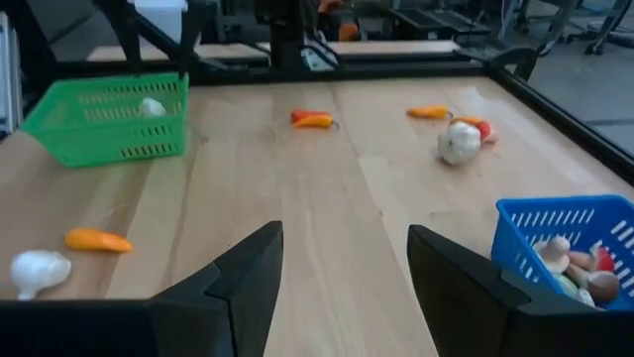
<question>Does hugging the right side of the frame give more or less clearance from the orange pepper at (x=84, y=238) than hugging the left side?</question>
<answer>More.</answer>
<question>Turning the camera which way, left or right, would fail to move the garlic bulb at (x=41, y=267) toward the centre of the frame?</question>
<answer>Right.</answer>
